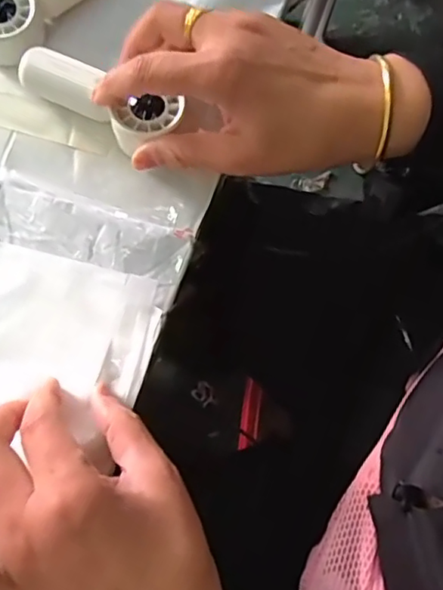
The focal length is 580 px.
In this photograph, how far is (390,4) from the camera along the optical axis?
48.47 inches

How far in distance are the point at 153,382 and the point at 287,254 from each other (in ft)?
2.072

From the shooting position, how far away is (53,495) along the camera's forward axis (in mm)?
254

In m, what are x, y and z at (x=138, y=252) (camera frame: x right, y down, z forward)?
(-0.051, -0.026, 0.353)

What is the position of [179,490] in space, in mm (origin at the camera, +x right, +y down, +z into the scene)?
(-20, 94, 287)

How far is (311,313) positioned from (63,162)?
0.742 ft

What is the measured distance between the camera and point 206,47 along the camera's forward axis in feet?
0.952

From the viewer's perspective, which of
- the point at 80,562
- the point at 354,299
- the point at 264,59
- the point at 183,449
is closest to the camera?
the point at 80,562

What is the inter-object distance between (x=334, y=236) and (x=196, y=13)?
0.209 m

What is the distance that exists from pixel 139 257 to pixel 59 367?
79 mm

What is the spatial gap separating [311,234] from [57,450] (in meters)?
0.266

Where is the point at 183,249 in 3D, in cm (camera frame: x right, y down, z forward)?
(-2.4, -2.9, 35.6)

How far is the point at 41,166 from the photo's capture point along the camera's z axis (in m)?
0.366

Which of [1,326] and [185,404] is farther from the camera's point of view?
[185,404]

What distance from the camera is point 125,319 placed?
34.0cm

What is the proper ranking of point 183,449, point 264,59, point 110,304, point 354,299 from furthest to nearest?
point 183,449
point 354,299
point 110,304
point 264,59

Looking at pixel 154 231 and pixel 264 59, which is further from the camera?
pixel 154 231

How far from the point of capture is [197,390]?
3.466 ft

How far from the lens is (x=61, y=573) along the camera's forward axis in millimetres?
250

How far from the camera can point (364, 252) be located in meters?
0.450

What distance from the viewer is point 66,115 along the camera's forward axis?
37.2 cm

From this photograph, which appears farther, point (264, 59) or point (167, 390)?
point (167, 390)

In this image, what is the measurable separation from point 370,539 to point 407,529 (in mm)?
43
